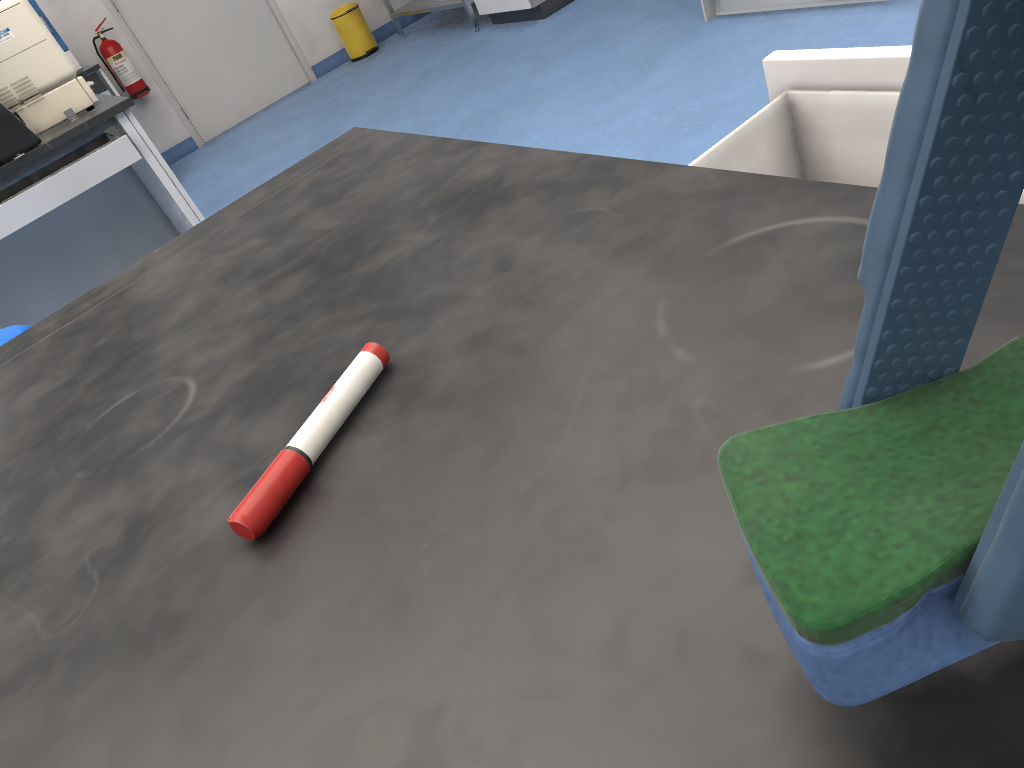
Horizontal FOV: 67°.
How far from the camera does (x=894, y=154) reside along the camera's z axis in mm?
172

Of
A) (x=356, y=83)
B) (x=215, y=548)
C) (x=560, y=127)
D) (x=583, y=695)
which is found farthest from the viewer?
(x=356, y=83)

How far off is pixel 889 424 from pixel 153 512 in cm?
39.2

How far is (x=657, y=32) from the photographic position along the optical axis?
11.835ft

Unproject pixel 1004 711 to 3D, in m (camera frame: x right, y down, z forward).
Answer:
(0.128, 0.085, 0.199)

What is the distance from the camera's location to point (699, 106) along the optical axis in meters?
2.74

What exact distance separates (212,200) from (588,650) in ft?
15.35

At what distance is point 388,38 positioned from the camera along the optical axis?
636.3cm

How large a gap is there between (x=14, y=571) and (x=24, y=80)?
2495 mm

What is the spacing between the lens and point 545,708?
0.25 meters

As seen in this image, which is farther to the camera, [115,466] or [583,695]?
[115,466]

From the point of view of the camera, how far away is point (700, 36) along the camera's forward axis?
10.900ft

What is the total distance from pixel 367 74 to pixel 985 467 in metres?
5.93

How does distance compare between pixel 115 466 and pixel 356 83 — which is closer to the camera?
pixel 115 466

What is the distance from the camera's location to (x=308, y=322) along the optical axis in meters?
0.56

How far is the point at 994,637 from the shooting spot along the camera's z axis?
0.15 meters

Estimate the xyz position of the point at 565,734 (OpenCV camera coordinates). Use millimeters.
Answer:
(17, 110, 240)

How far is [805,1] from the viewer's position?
10.099 ft

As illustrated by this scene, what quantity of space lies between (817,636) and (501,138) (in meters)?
3.34

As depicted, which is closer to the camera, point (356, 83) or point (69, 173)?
point (69, 173)

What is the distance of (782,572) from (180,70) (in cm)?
647.2

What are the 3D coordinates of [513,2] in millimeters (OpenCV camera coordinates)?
(9, -2350, 4731)

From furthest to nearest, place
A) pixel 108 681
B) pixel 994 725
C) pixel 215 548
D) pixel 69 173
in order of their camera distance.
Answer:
pixel 69 173
pixel 215 548
pixel 108 681
pixel 994 725
